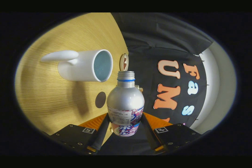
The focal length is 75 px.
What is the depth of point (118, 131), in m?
0.125
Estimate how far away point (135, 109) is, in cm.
10.8
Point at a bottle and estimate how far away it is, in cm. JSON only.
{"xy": [125, 102], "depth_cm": 10.6}
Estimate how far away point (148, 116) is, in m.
0.123
